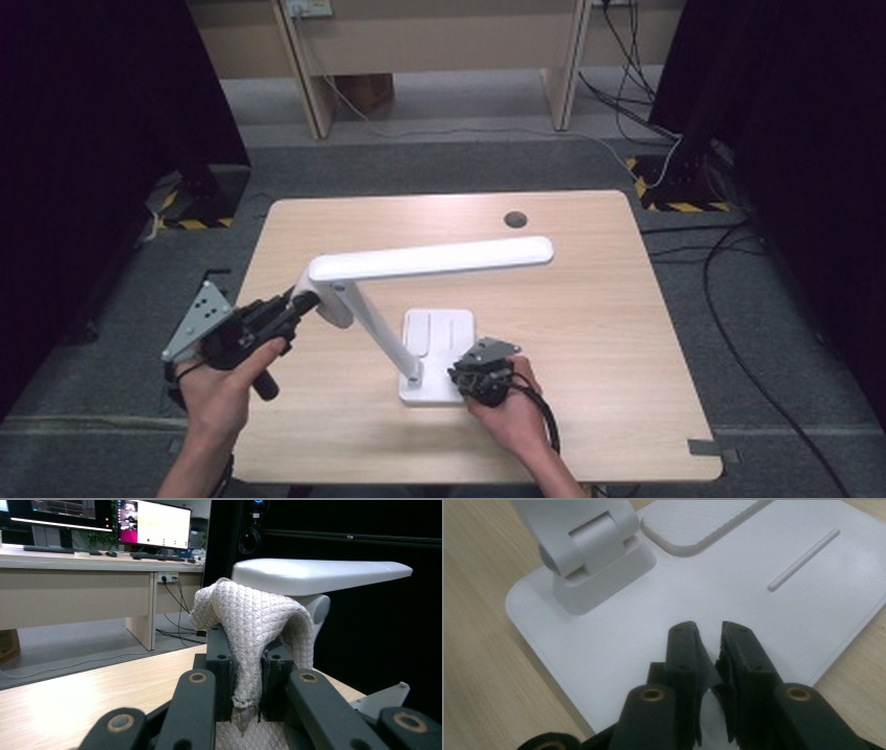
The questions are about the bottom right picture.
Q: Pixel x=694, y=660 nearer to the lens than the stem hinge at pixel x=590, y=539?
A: yes
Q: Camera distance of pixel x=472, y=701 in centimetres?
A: roughly 12.8 cm
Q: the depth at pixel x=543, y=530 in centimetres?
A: roughly 10.4 cm
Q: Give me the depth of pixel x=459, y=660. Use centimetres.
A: roughly 14.0 cm
